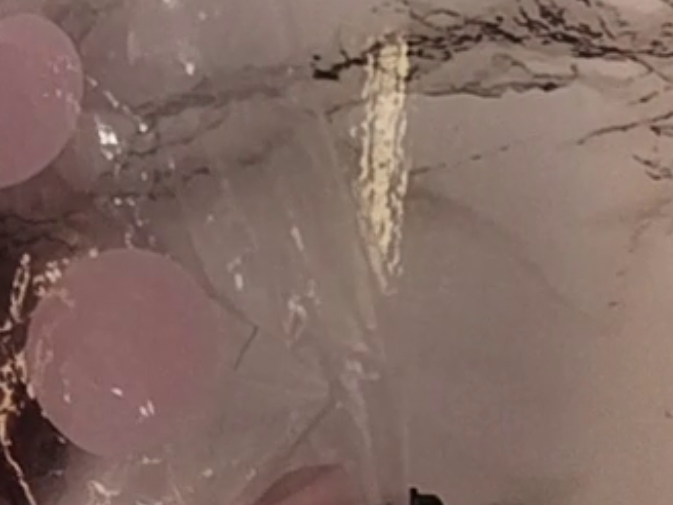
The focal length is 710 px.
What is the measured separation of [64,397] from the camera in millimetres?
137

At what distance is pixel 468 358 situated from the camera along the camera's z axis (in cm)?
13.9

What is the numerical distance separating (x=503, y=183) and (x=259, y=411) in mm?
67

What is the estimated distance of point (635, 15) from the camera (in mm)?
143

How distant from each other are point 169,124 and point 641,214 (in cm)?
10.2

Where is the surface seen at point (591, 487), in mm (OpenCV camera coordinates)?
(51, 49, 133)

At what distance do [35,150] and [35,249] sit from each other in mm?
22

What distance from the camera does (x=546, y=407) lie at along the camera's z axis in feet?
0.45

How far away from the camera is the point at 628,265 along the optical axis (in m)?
0.14

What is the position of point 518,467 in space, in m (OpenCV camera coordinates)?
(0.036, 0.044, 0.135)

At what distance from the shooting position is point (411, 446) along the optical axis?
13.7cm

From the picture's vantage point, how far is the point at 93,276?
0.14 meters

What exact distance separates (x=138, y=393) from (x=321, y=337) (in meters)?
0.04

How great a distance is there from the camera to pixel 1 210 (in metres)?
0.14

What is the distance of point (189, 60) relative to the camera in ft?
0.49

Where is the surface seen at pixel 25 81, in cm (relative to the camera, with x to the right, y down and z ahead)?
(-7.2, -3.8, 14.9)

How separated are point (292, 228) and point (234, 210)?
1.2cm

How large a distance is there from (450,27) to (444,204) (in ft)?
0.13
